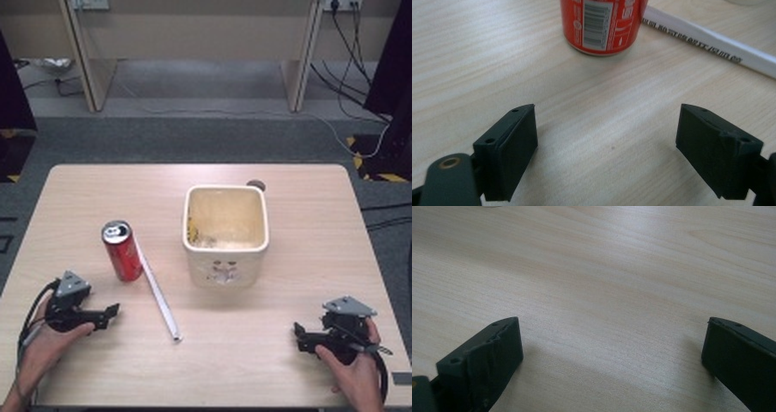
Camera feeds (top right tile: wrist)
Find the depth of the long white flat ruler near x=715, y=43.
Answer:
142 millimetres
Which one is closer to the lens, point x=616, y=114 or point x=752, y=170, in this image?
Answer:
point x=752, y=170
How far is point x=505, y=123 from me, looking through this camera?
Answer:
71 millimetres
how far away is point x=495, y=91 from the camera in this shot
Answer:
119 millimetres
Is point x=736, y=23 less than 340 millimetres away from where the picture was taken?
Answer:
yes
Measure the straight-line distance from the long white flat ruler near x=715, y=43 to point x=562, y=122.
Answer:
127 millimetres
Give an estimate of the distance between point x=752, y=170 and point x=495, y=190.
Answer:
85 millimetres
Would point x=562, y=122 be farther from the viewpoint than point x=495, y=190?
Answer:
yes
